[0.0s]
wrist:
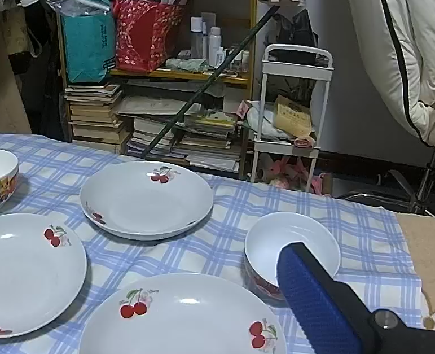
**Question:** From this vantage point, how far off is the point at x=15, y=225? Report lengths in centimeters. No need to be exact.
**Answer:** 39 centimetres

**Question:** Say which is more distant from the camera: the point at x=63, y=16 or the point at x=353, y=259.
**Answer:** the point at x=63, y=16

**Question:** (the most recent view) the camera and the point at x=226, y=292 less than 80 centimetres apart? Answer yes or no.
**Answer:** yes

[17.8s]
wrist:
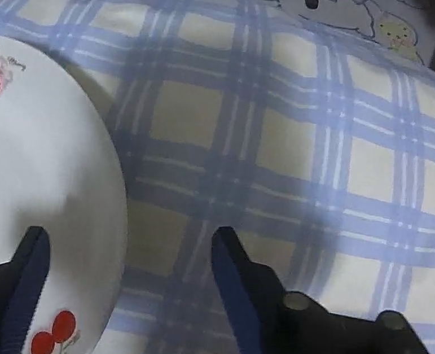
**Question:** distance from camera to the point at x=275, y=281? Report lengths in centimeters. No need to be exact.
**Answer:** 9 centimetres

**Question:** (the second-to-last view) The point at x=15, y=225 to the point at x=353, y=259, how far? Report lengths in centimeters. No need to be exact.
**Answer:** 44 centimetres

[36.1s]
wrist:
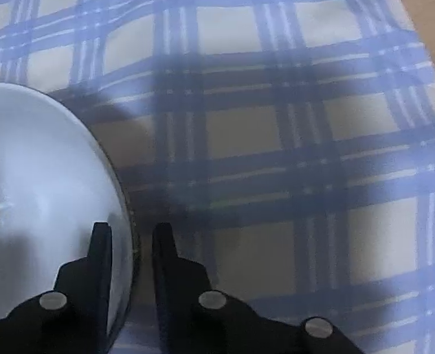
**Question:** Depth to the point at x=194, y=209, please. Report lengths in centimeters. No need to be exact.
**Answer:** 13 centimetres

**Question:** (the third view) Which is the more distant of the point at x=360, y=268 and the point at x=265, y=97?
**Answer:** the point at x=265, y=97

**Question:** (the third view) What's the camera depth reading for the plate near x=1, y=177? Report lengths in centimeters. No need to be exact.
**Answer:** 13 centimetres

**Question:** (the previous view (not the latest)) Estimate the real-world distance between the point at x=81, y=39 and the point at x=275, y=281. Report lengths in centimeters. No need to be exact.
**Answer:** 15 centimetres

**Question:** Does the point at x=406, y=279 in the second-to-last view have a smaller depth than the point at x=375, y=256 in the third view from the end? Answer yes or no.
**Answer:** yes

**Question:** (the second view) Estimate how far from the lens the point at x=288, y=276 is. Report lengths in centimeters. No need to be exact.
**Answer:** 15 centimetres

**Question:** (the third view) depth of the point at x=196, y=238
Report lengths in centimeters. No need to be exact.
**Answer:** 13 centimetres

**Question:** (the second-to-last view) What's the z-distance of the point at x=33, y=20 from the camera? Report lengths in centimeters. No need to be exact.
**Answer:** 16 centimetres

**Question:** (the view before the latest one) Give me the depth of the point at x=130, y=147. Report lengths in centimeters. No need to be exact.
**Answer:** 15 centimetres

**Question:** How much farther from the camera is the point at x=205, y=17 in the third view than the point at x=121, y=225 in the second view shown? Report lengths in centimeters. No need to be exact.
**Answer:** 4 centimetres

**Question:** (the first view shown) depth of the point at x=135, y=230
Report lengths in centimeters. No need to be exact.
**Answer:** 45 centimetres

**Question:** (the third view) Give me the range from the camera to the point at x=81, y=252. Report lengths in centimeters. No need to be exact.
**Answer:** 13 centimetres

